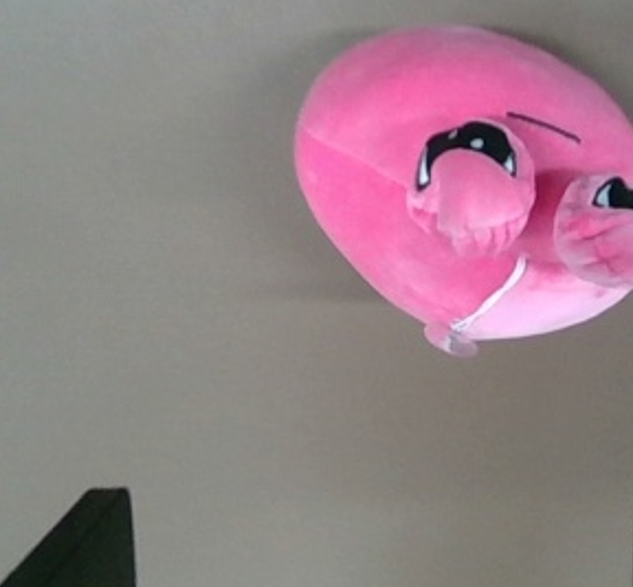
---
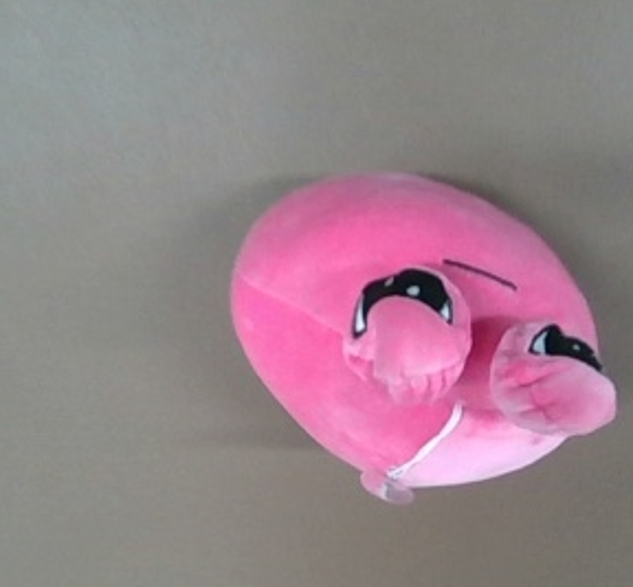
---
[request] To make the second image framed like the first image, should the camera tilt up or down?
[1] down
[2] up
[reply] 1
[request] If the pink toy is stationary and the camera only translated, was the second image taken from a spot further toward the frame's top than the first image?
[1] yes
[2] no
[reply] 1
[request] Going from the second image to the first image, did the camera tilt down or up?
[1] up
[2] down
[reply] 2
